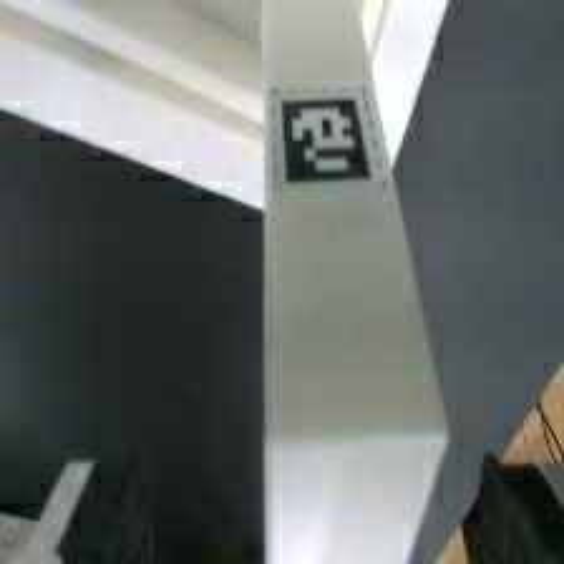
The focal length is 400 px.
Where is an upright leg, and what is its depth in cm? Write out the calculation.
Position in the image: (341, 328)
Edges: (266, 282), (415, 281)
Span in the image = sqrt((415 - 266)**2 + (282 - 281)**2) = 149 px
Real span ~ 3.0 cm
Depth = focal length * real span / span in the image = 400 * 3.0 / 149 = 8.1 cm
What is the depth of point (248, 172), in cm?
17.4
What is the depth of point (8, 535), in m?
0.327
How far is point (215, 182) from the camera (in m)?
0.175
